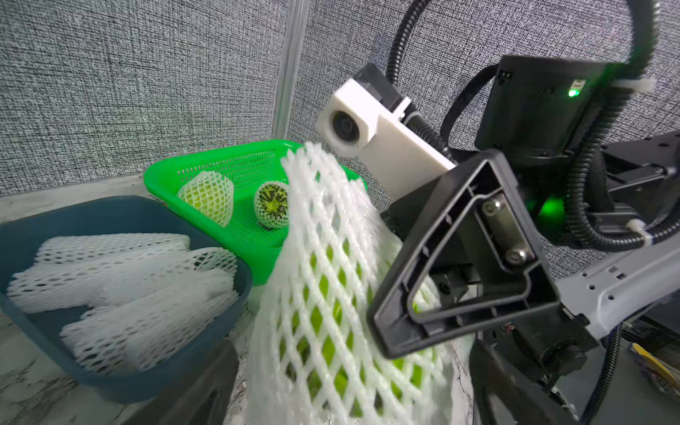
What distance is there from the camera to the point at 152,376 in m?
0.20

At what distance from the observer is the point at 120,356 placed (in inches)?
7.99

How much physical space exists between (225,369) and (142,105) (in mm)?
589

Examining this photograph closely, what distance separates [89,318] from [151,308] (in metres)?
0.05

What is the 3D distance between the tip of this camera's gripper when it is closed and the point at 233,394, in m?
0.23

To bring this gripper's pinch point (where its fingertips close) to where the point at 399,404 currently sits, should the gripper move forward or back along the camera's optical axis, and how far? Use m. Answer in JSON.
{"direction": "back", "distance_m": 0.024}

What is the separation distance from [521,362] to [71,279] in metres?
0.54

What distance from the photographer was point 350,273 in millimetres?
76

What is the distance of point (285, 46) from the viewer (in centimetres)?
69.1

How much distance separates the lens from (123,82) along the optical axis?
433 millimetres

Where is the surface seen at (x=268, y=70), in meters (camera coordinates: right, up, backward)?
(-0.229, 0.397, -0.689)

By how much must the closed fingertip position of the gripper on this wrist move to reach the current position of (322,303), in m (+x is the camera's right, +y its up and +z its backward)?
(-0.008, 0.025, 0.021)

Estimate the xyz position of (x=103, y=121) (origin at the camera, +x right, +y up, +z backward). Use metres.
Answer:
(-0.444, 0.163, -0.432)

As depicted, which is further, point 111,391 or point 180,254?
point 180,254

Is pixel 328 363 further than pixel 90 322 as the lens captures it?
No

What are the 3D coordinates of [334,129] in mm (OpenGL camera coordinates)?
(-8, 47, -136)

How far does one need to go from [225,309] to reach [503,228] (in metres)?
0.28

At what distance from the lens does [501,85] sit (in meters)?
0.14

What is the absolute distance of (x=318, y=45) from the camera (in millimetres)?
666

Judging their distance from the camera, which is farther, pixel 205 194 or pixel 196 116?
pixel 196 116

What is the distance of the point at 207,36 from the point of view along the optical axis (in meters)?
0.52

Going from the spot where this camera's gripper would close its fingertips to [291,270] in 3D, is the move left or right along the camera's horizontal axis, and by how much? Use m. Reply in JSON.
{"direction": "left", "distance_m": 0.020}

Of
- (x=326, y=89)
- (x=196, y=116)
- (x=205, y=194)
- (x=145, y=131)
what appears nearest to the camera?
(x=205, y=194)

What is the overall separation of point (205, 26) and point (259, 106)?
22.5cm

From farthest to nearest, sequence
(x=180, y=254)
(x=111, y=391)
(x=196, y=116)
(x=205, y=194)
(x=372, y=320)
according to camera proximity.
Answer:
(x=196, y=116) > (x=205, y=194) > (x=180, y=254) > (x=111, y=391) > (x=372, y=320)

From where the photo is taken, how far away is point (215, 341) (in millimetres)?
268

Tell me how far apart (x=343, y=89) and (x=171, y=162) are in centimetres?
37.3
